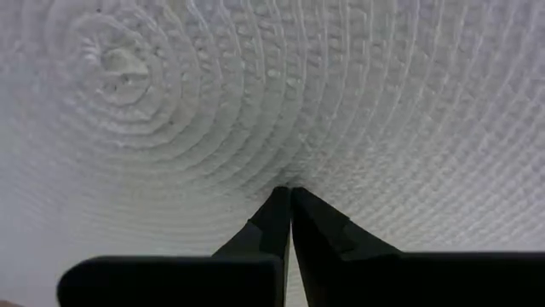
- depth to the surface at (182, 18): 0.070 m.
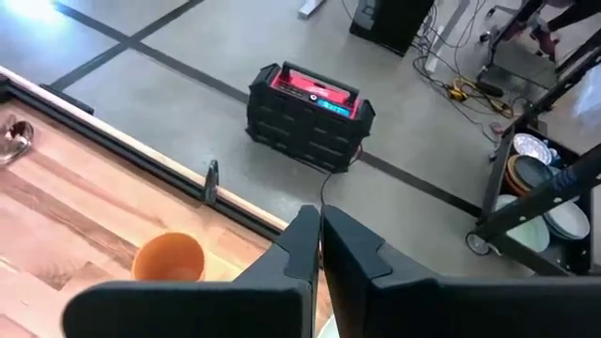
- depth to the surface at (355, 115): 1.255 m.
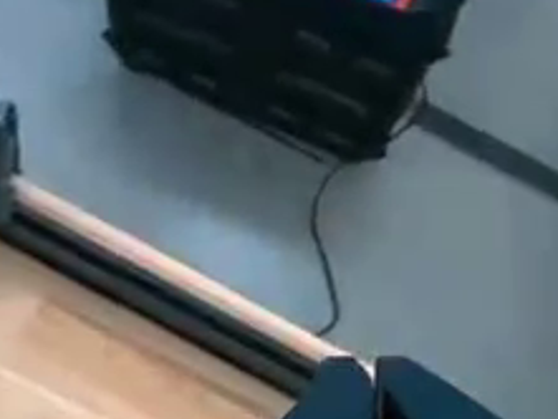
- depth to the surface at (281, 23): 1.301 m.
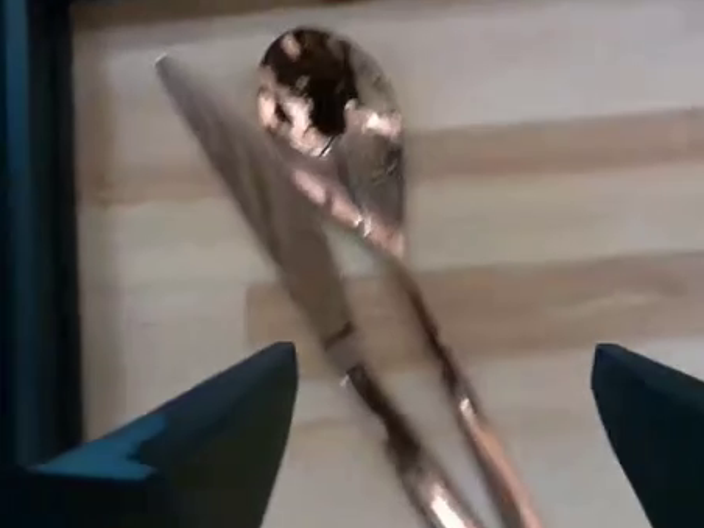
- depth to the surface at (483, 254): 0.162 m.
